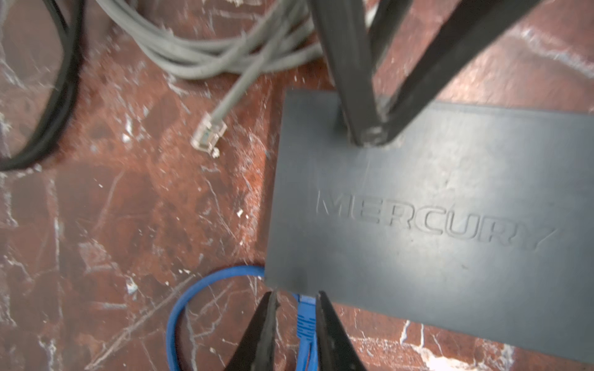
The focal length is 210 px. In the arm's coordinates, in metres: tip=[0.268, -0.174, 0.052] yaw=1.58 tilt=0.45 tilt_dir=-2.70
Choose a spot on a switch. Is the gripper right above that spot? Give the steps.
Switch: at (433, 208)
Going straight down, the gripper lands at: (301, 283)
Gap right in the picture ≈ 0.064 m
Gap up in the picture ≈ 0.039 m
Picture right, in the arm's axes = (cos(yaw), sin(yaw)) = (cos(1.58), sin(1.58)) = (-0.009, 1.000)
Picture up, in the arm's axes = (-sin(yaw), cos(yaw)) = (-1.000, -0.009)
Move = gap right × picture right + gap up × picture up = 0.064 × (-0.009, 1.000) + 0.039 × (-1.000, -0.009) = (-0.040, 0.064) m
Target = tip + move = (0.268, -0.174) + (-0.040, 0.064) = (0.228, -0.110) m
Length of the move = √((-0.040)² + 0.064²) = 0.075 m
Lined up (within 0.02 m)? 0.075 ≥ 0.02, so no
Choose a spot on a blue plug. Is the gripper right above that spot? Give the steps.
Blue plug: at (306, 318)
Going straight down, the gripper lands at: (301, 283)
Gap right in the picture ≈ 0.002 m
Gap up in the picture ≈ -0.024 m
Picture right, in the arm's axes = (cos(yaw), sin(yaw)) = (cos(1.58), sin(1.58)) = (-0.009, 1.000)
Picture up, in the arm's axes = (-sin(yaw), cos(yaw)) = (-1.000, -0.009)
Move = gap right × picture right + gap up × picture up = 0.002 × (-0.009, 1.000) + (-0.024) × (-1.000, -0.009) = (0.024, 0.002) m
Target = tip + move = (0.268, -0.174) + (0.024, 0.002) = (0.292, -0.172) m
Length of the move = √(0.024² + 0.002²) = 0.024 m
Lined up (within 0.02 m)? 0.024 ≥ 0.02, so no
